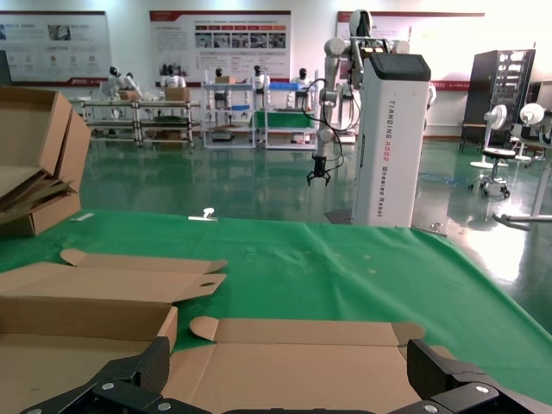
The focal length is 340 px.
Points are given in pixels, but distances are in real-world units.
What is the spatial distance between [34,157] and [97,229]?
19.9cm

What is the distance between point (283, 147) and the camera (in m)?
5.720

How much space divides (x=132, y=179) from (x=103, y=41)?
321.7cm

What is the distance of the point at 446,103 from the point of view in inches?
222.52

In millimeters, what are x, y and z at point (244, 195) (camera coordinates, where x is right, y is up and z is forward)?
(-344, 139, 3509)

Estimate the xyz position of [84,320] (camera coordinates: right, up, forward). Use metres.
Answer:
(-0.247, -0.143, 0.428)

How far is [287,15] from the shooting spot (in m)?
5.532

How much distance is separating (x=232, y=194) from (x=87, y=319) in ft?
10.254

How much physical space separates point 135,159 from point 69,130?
451.7 cm

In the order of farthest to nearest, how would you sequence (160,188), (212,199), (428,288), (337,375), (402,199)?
(160,188) > (212,199) > (402,199) > (428,288) > (337,375)

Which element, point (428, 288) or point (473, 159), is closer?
point (428, 288)

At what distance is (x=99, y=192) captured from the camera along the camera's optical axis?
11.380 ft

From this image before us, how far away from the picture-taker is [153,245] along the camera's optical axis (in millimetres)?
695

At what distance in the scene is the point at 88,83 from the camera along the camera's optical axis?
5.792m

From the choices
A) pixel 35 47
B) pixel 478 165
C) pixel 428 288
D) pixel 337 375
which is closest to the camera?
pixel 337 375

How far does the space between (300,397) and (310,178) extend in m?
1.879

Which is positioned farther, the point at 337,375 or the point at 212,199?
the point at 212,199

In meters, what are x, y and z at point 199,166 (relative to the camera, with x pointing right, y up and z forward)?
(-1.075, 0.588, 4.653)

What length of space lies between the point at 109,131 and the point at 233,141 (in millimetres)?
2321

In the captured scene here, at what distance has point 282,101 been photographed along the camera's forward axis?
551.8 centimetres

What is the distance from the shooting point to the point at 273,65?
226.64 inches

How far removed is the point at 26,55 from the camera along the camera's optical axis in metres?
5.660
